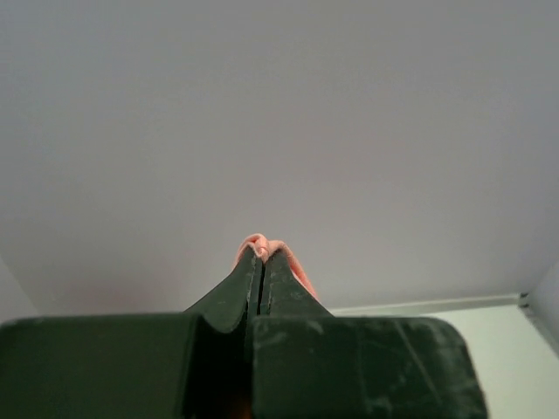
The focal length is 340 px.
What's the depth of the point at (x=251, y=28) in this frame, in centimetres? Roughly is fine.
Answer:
41 cm
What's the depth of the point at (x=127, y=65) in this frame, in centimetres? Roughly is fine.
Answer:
42 cm
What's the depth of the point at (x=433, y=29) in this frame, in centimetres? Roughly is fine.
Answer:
43 cm
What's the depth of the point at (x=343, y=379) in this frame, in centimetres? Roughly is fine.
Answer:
3 cm
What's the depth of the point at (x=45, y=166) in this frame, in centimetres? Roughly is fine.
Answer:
49 cm
